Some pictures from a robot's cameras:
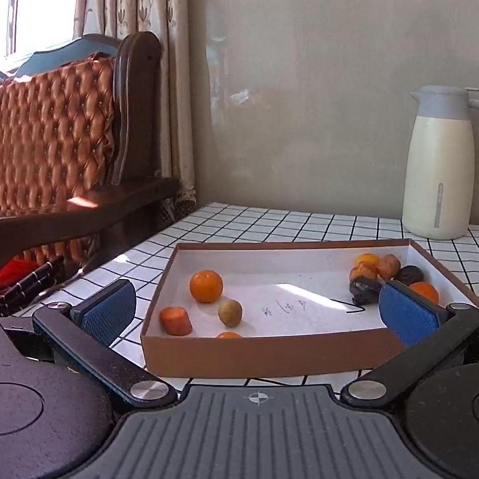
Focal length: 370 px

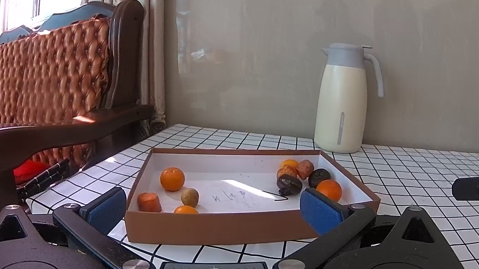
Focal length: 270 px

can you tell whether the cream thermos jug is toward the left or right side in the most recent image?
right

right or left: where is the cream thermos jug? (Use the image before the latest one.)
right

